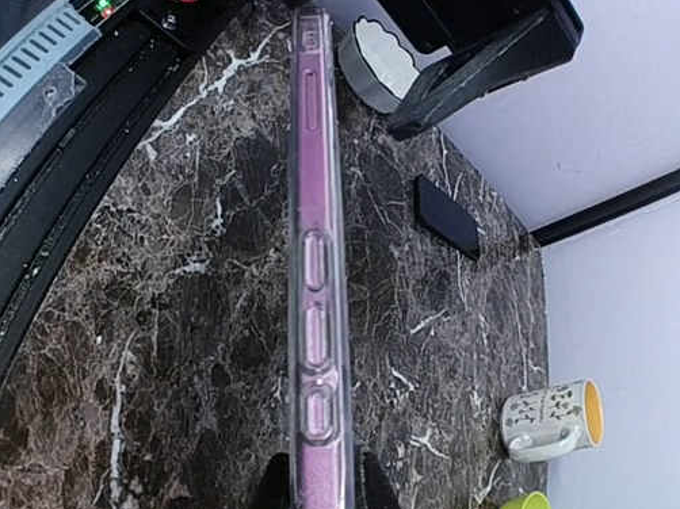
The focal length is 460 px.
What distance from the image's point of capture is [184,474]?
262 millimetres

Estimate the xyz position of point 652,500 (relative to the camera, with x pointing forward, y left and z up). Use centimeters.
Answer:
(50.8, -45.7, -36.1)

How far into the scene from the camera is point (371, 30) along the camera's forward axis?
22.58 inches

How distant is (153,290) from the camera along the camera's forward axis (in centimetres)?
28.9

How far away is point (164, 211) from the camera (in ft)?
1.028

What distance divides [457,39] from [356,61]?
373 mm

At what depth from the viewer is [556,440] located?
1.547 ft

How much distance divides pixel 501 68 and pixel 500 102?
0.638 metres

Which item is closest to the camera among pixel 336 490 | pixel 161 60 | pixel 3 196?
pixel 336 490

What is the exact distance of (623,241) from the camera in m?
0.776

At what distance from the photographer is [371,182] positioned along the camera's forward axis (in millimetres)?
512

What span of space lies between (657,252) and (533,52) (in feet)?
2.529

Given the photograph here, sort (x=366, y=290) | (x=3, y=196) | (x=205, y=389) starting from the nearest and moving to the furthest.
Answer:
(x=3, y=196) → (x=205, y=389) → (x=366, y=290)

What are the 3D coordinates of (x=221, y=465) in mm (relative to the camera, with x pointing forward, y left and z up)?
(282, 78, -141)

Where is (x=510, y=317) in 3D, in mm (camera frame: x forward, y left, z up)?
(669, -258, -96)

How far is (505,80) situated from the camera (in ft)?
0.452

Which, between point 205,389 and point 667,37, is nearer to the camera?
point 205,389

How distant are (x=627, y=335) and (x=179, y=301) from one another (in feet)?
2.364

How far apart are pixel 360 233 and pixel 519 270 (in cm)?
40.2

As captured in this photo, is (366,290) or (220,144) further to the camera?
(366,290)

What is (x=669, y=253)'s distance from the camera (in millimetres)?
690

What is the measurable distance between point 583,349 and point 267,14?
0.726 meters

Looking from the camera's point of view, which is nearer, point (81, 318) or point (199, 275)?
point (81, 318)
